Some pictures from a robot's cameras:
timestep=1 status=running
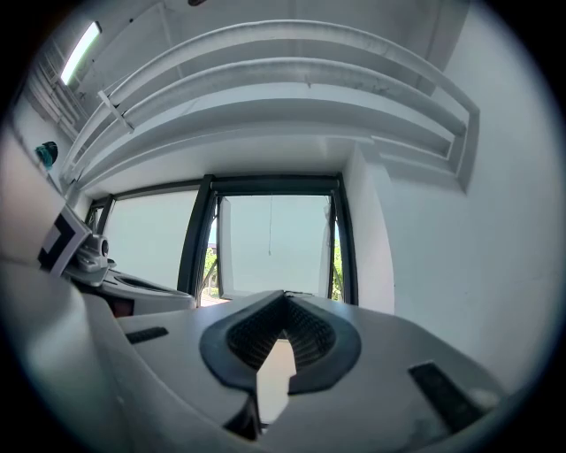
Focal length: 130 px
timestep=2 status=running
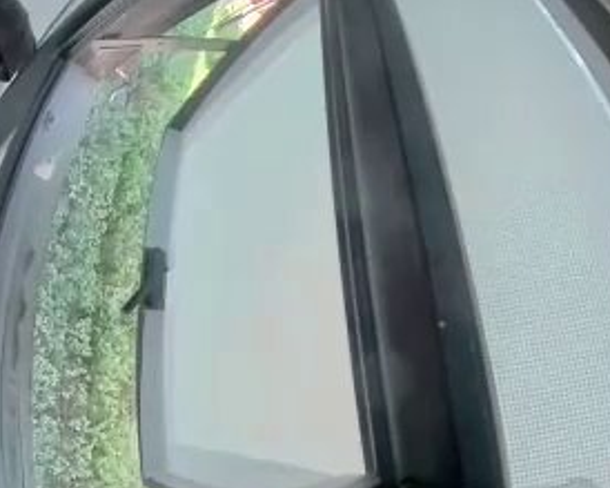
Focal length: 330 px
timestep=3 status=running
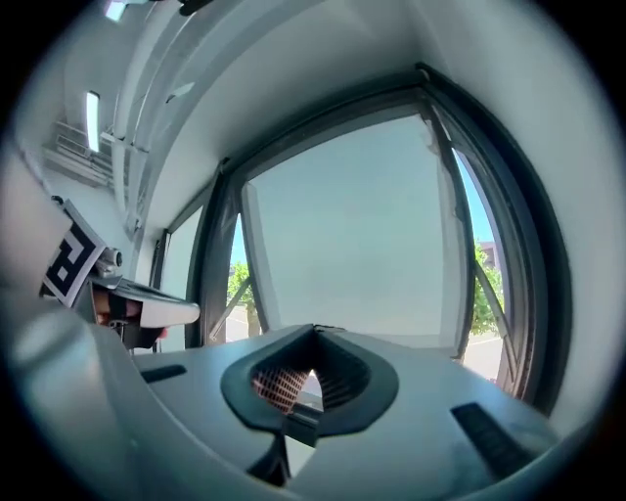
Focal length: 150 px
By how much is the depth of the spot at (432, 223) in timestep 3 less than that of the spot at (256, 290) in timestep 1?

56.9 cm

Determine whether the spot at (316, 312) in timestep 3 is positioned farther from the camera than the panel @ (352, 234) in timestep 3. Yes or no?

Yes

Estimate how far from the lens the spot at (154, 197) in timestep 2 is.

77.5 cm

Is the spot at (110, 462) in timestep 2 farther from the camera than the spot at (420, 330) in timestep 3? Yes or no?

Yes

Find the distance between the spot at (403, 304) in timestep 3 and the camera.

39.4 cm

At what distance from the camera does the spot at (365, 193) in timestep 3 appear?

43.1 cm

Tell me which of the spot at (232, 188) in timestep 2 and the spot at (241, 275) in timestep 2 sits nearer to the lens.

The spot at (241, 275) in timestep 2

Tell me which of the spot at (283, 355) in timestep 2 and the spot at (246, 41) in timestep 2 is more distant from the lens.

The spot at (246, 41) in timestep 2

